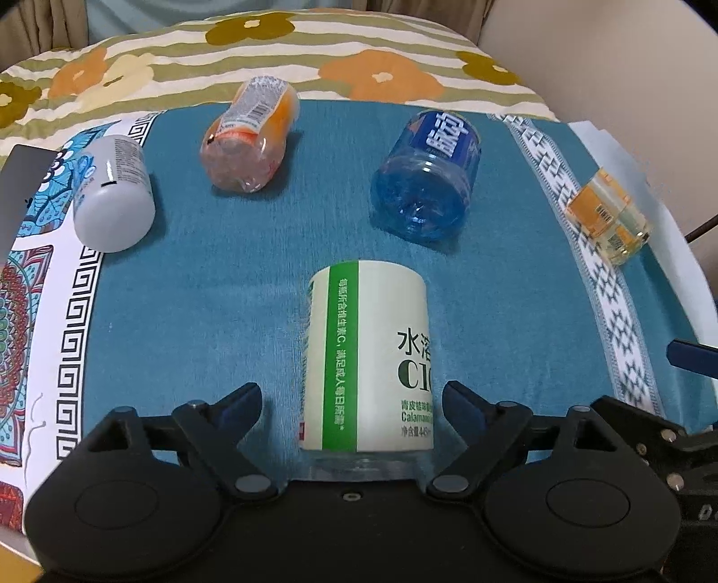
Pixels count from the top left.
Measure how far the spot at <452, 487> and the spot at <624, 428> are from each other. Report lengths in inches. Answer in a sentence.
A straight line from the spot at <452, 487> to the spot at <624, 428> would be 4.3 inches long.
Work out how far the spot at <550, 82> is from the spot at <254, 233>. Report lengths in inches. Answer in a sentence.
The spot at <254, 233> lies at a distance from the spot at <550, 82> of about 43.6 inches.
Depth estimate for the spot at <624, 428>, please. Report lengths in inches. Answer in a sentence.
The estimated depth of the spot at <624, 428> from the camera is 4.0 inches.
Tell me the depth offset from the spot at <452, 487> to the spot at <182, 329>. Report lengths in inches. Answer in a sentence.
The depth of the spot at <182, 329> minus the depth of the spot at <452, 487> comes out to 5.0 inches.
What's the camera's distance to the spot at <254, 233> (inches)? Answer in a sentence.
The spot at <254, 233> has a depth from the camera of 8.5 inches.
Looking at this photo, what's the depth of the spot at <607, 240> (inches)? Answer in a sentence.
The distance between the camera and the spot at <607, 240> comes out to 9.3 inches.
